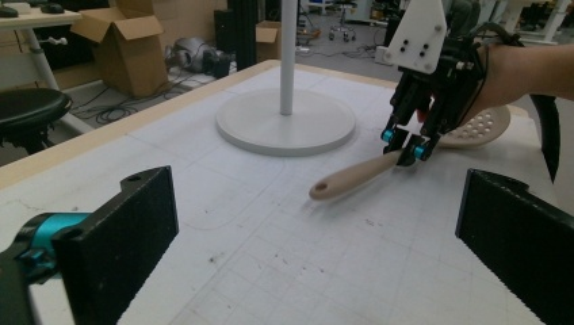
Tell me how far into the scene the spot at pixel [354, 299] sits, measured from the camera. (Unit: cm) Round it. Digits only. 21
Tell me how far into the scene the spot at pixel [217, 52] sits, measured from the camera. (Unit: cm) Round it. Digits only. 259
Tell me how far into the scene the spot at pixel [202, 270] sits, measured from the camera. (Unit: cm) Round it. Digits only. 23
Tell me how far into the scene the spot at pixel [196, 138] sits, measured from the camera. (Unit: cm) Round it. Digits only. 41
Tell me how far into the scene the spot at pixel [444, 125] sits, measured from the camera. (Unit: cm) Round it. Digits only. 32
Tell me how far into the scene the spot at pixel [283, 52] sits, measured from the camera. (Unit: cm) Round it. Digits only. 39
